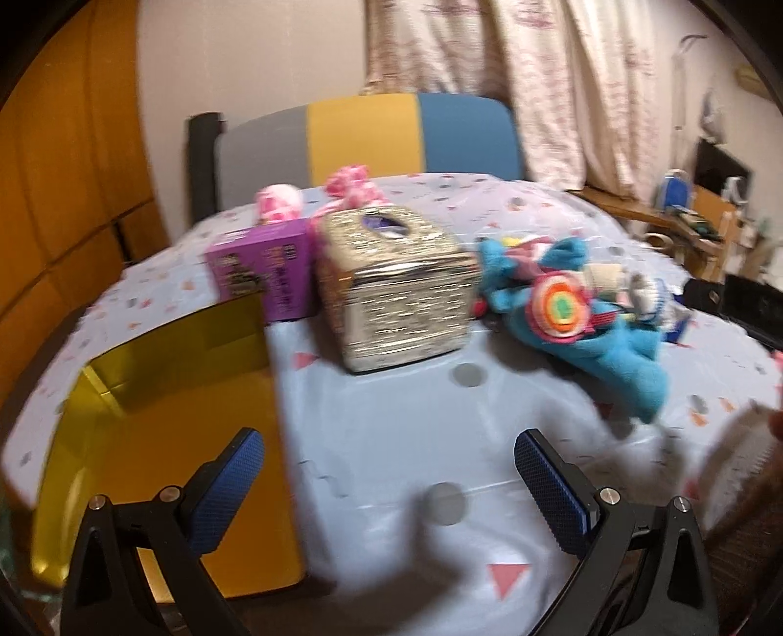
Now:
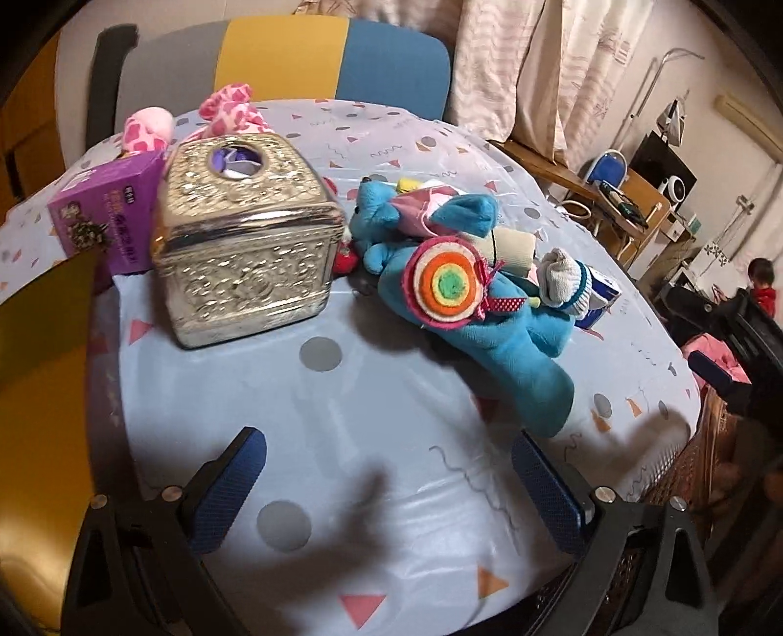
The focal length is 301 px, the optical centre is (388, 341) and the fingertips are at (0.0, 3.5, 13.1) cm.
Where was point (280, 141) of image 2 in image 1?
[413, 211]
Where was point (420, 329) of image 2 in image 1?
[542, 352]
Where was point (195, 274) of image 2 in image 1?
[374, 305]
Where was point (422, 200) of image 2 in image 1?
[529, 250]
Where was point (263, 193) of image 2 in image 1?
[421, 248]
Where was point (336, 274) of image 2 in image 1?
[473, 315]
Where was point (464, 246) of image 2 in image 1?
[568, 277]
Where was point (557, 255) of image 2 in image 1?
[637, 276]
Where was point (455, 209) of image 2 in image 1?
[555, 252]
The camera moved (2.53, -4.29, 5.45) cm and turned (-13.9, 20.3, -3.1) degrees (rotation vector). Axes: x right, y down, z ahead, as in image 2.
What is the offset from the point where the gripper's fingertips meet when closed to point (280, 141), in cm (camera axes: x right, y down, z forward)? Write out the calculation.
Same point in image 1: (413, 211)
Lens distortion: too large to triangulate
Depth by eye ≈ 20.5 cm
Right of the camera ≈ -9.3 cm
Down from the camera ≈ -17.2 cm
Offset = (right, down, depth) - fingertips = (-9.3, -17.2, 20.5) - (0.0, 3.5, 13.1) = (-9.3, -20.7, 7.4) cm
Would closing now pinch that exact spot? no
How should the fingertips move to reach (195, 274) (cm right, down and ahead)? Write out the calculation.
Same point in image 1: (374, 305)
Lens distortion: too large to triangulate
Depth by eye ≈ 13.9 cm
Right of the camera ≈ -10.7 cm
Down from the camera ≈ -3.7 cm
Offset = (right, down, depth) - fingertips = (-10.7, -3.7, 13.9) - (0.0, 3.5, 13.1) = (-10.7, -7.2, 0.8) cm
Would closing now pinch that exact spot? no
